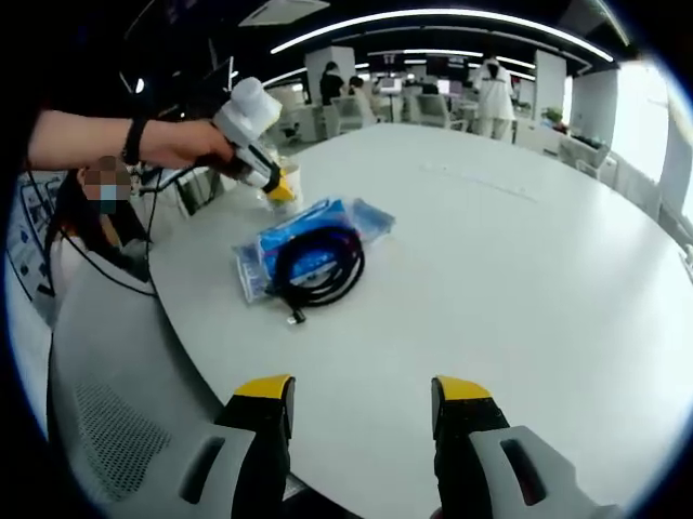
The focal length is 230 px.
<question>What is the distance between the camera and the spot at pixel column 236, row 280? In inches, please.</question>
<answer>Its depth is about 11.3 in.</answer>
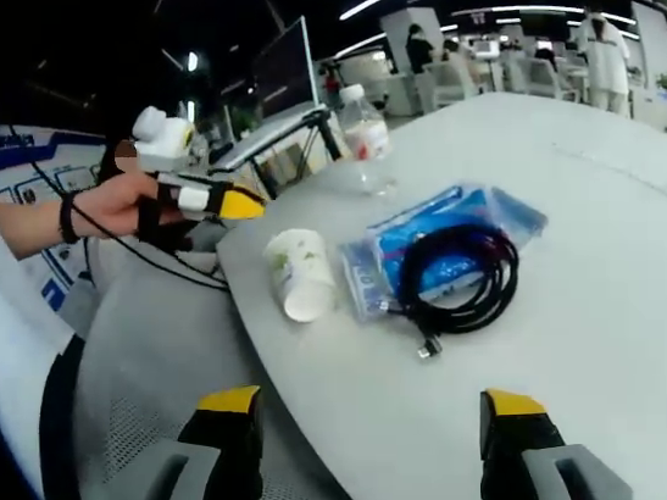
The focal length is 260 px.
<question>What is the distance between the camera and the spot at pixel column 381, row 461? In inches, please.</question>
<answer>Its depth is about 5.1 in.</answer>
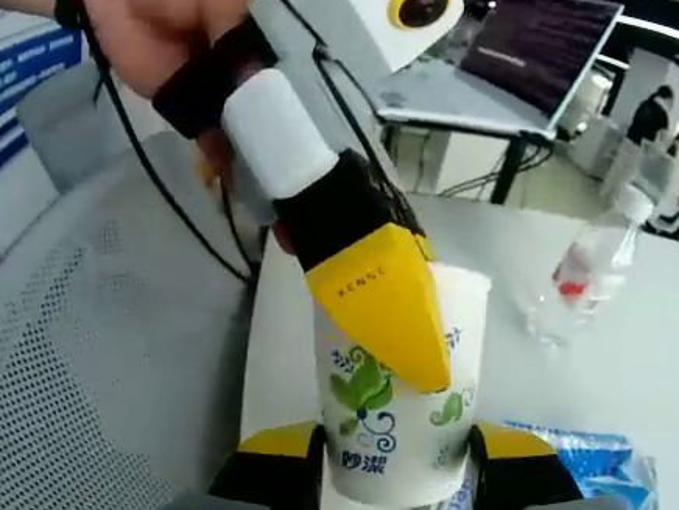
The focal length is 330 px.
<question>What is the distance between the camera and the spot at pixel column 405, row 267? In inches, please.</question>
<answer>Its depth is about 3.1 in.</answer>
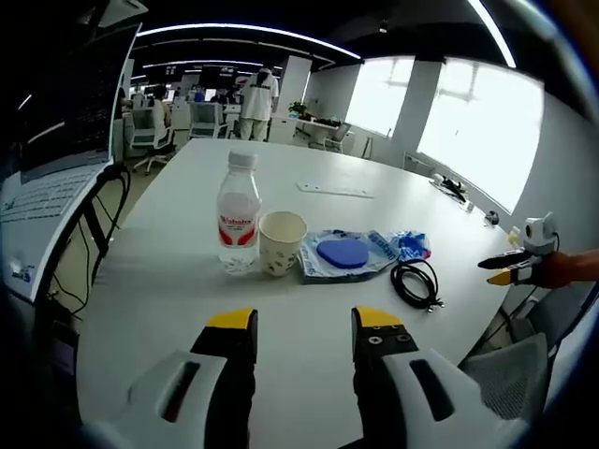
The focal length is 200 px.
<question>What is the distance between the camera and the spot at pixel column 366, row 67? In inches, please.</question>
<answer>Its depth is about 133.5 in.</answer>
